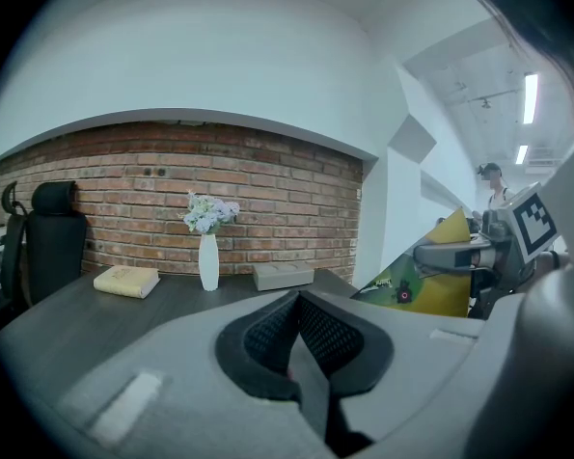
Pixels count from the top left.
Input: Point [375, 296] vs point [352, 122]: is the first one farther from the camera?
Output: no
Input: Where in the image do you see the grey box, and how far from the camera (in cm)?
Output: [284, 274], 56.6 cm
